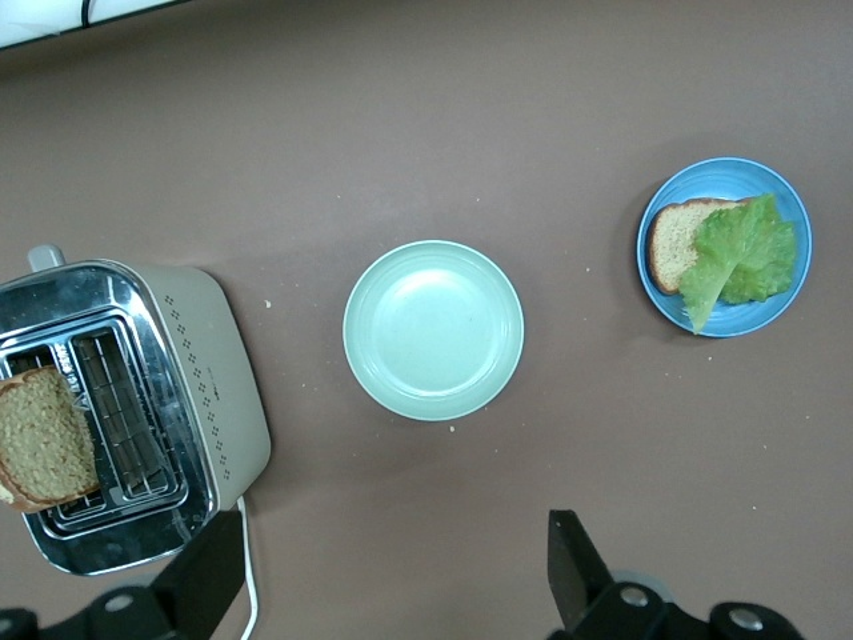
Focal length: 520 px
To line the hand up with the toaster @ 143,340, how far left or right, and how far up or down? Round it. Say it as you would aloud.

twenty-two centimetres to the left, three centimetres up

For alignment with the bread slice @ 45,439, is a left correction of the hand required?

yes

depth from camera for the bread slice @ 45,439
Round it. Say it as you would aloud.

forty centimetres

